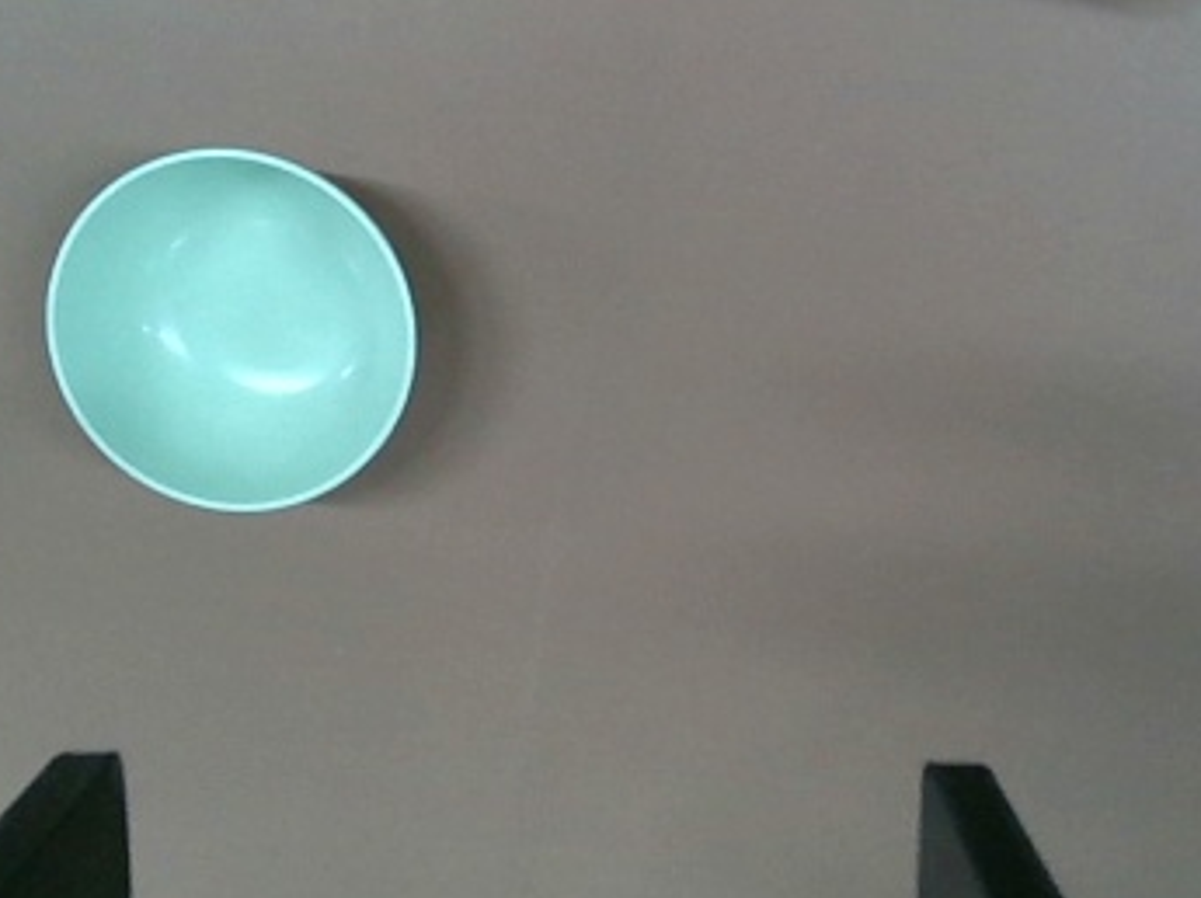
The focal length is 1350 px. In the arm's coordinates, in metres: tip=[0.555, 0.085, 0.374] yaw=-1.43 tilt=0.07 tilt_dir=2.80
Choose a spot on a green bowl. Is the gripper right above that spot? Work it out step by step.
Green bowl: pixel (228, 328)
Going straight down, the gripper lands at: (620, 281)
Gap right in the image ≈ -0.156 m
Gap up in the image ≈ -0.017 m
Image right, in the arm's axes = (cos(yaw), sin(yaw)) = (cos(-1.43), sin(-1.43)) = (0.140, -0.990)
Image up, in the arm's axes = (-sin(yaw), cos(yaw)) = (0.990, 0.140)
Move = gap right × image right + gap up × image up = -0.156 × (0.140, -0.990) + (-0.017) × (0.990, 0.140) = (-0.039, 0.152) m
Goal = tip + move = (0.555, 0.085) + (-0.039, 0.152) = (0.516, 0.237) m
Length of the move = √((-0.039)² + 0.152²) = 0.157 m
Lined up (within 0.02 m)? 0.157 ≥ 0.02, so no
